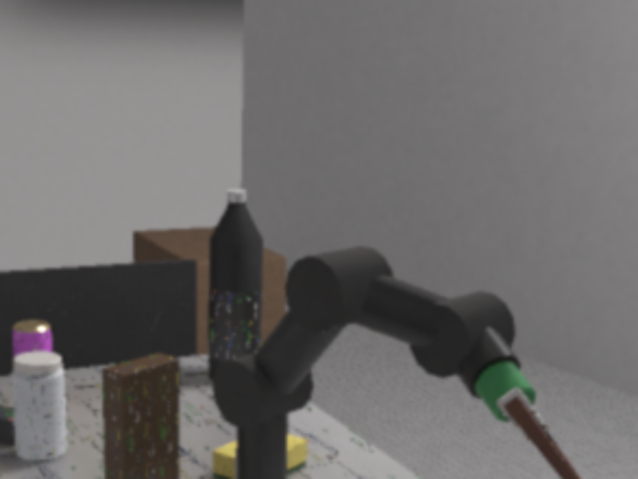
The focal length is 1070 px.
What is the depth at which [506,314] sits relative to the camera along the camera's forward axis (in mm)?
1139

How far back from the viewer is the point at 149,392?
1.265m

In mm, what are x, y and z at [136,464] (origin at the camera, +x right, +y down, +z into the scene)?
(-219, 271, 1263)

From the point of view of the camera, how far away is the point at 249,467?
3.987 feet

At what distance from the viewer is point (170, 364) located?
128.7cm

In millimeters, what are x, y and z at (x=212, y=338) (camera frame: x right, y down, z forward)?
(-175, 166, 1752)

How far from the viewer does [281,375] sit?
117.2 cm

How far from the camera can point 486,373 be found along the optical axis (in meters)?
1.070

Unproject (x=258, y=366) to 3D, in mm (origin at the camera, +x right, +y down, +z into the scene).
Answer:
(-68, 144, 1186)

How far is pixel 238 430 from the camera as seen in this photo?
122.2 cm

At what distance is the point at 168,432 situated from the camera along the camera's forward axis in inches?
51.17

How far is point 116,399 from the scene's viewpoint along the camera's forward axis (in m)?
1.240
